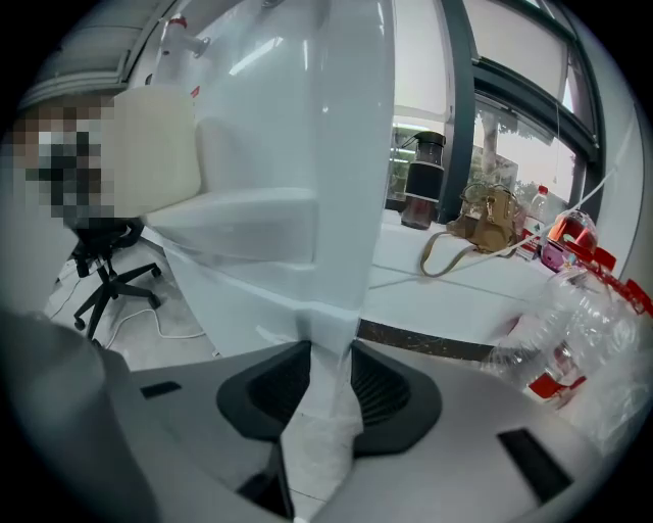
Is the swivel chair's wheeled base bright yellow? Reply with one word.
No
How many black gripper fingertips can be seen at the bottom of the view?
There are two black gripper fingertips.
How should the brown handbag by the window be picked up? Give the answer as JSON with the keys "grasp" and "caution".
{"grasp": "take hold of the strap and lift gently", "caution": "avoid knocking over the bottles beside it"}
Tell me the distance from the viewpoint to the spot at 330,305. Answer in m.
I'd estimate 0.097 m.
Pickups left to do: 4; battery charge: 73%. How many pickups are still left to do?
4 pickups
